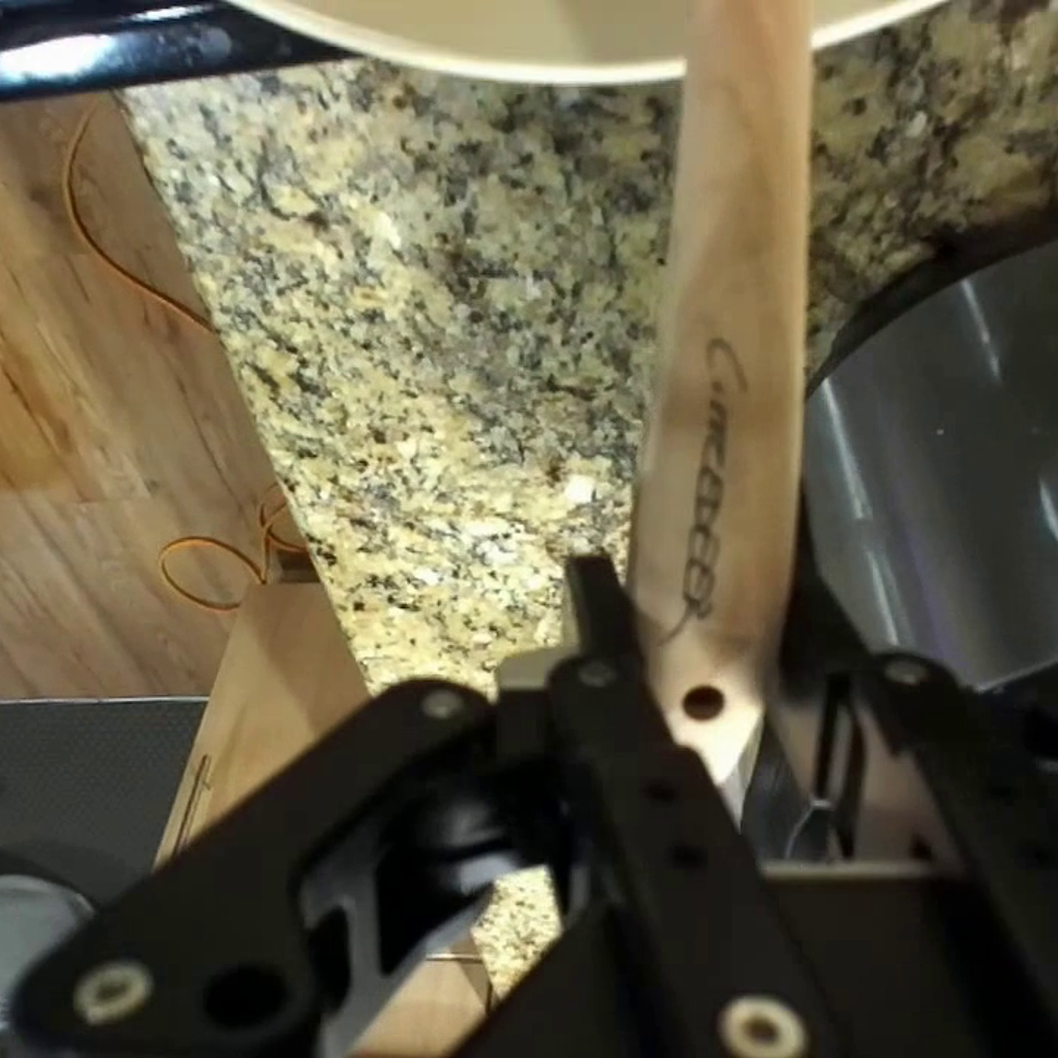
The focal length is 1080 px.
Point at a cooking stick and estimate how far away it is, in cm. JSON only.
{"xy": [722, 445], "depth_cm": 14.4}
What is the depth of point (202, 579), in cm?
196.6
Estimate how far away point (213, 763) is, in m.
1.561
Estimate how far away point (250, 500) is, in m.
1.791
